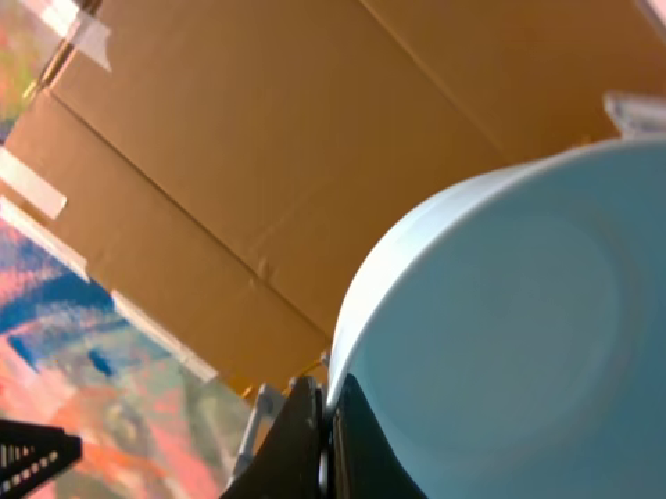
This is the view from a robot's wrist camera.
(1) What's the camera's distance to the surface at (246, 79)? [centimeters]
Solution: about 60.8 centimetres
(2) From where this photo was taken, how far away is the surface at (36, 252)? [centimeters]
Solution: about 75.6 centimetres
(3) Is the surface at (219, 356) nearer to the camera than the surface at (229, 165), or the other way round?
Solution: the surface at (229, 165)
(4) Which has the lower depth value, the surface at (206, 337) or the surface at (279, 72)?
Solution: the surface at (279, 72)
